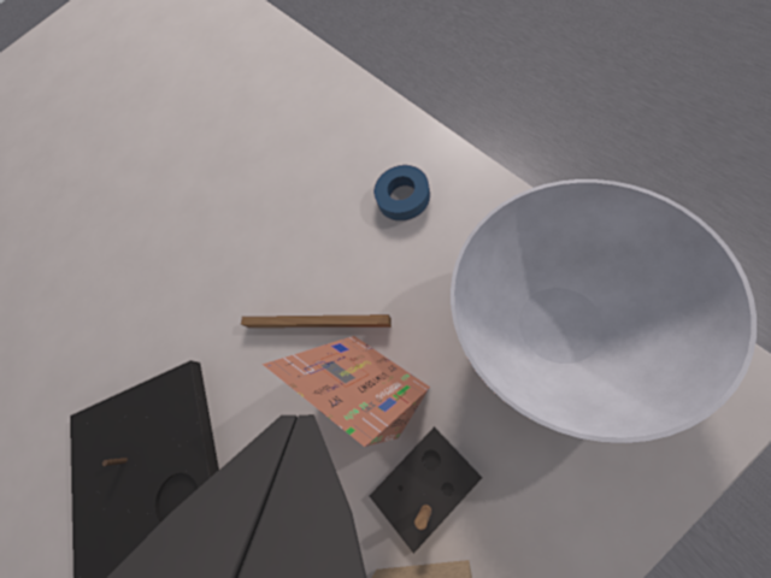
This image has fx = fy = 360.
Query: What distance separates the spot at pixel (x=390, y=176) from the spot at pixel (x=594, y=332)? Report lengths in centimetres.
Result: 26.6 centimeters
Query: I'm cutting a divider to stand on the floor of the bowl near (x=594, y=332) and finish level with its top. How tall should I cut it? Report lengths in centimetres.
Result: 8.7 centimeters
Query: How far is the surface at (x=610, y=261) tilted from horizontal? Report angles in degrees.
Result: 45 degrees
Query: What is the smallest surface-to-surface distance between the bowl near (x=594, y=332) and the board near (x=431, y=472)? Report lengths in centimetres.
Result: 7.5 centimeters
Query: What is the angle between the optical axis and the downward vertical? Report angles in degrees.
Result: 23 degrees
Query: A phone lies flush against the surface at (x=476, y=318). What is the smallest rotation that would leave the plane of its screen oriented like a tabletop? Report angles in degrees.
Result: 53 degrees
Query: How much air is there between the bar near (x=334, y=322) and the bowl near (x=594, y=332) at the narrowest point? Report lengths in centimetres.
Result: 8.2 centimeters
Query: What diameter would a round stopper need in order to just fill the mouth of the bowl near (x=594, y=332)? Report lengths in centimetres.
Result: 19.1 centimeters
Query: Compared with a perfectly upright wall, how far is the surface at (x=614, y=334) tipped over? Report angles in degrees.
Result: 54 degrees
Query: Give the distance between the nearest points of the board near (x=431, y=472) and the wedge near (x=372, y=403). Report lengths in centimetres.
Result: 1.6 centimeters
